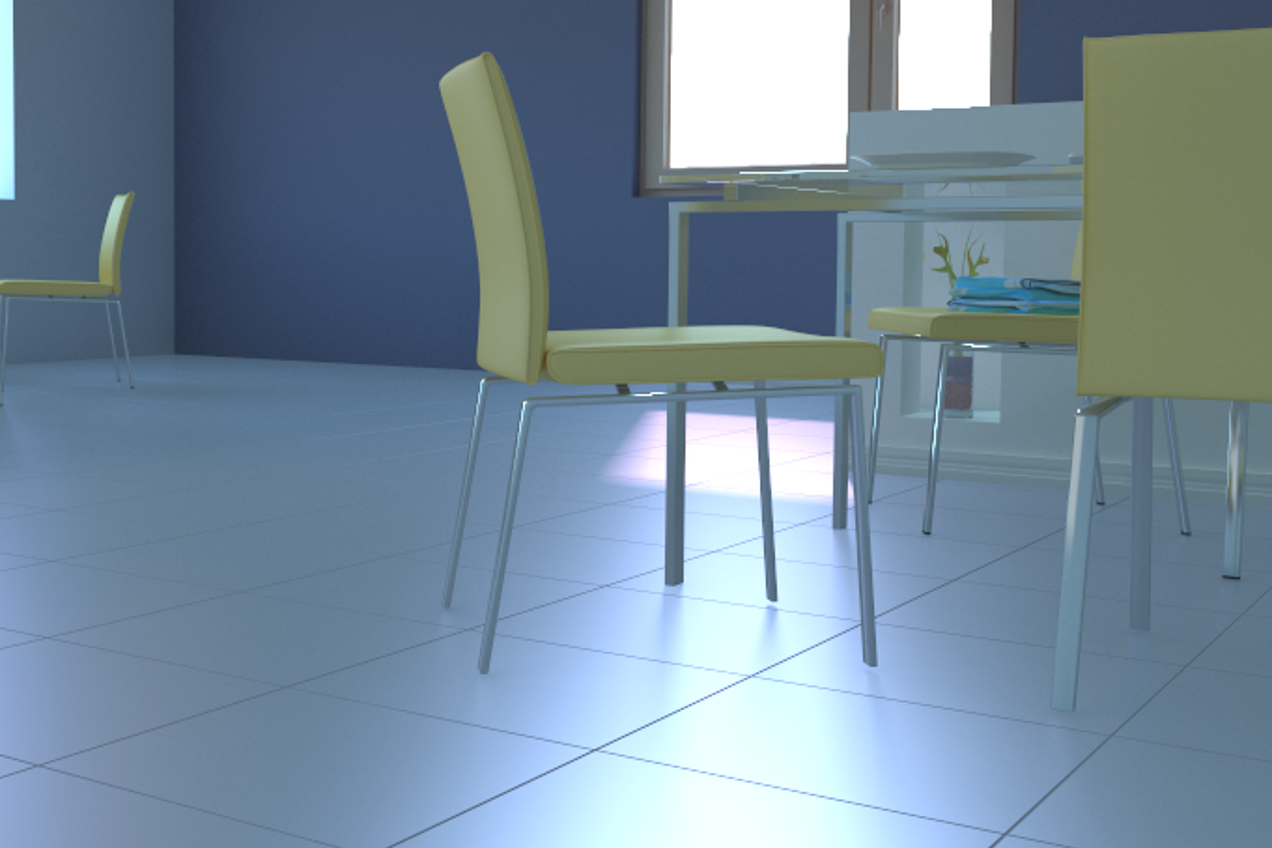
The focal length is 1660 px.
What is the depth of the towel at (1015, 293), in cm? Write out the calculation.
Opposite edges: (953, 293), (1076, 295)
Real size ~ 22.4 cm
Size in the image = sqrt((1076 - 953)**2 + (295 - 293)**2) = 123 px
Depth = focal length * real size / size in the image = 1660 * 22.4 / 123 = 302.3 cm
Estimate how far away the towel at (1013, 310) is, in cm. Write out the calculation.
Opposite edges: (949, 309), (1079, 310)
Real size ~ 23.7 cm
Size in the image = sqrt((1079 - 949)**2 + (310 - 309)**2) = 130 px
Depth = focal length * real size / size in the image = 1660 * 23.7 / 130 = 302.6 cm
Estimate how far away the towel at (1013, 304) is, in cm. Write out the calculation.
Opposite edges: (948, 301), (1079, 305)
Real size ~ 23.8 cm
Size in the image = sqrt((1079 - 948)**2 + (305 - 301)**2) = 131 px
Depth = focal length * real size / size in the image = 1660 * 23.8 / 131 = 301.6 cm
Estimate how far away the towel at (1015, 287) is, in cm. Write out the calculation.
Opposite edges: (955, 283), (1081, 288)
Real size ~ 22.9 cm
Size in the image = sqrt((1081 - 955)**2 + (288 - 283)**2) = 126 px
Depth = focal length * real size / size in the image = 1660 * 22.9 / 126 = 301.7 cm
